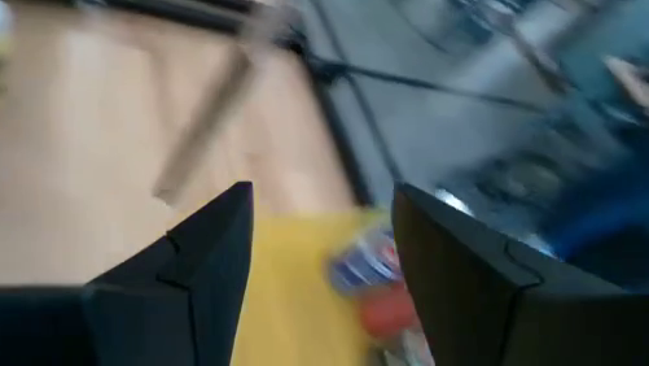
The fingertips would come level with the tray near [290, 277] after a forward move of 25.1 centimeters.
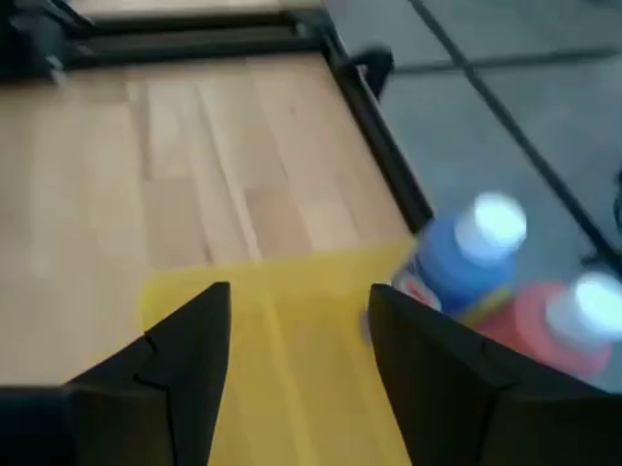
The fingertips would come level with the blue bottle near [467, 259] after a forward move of 10.6 centimeters.
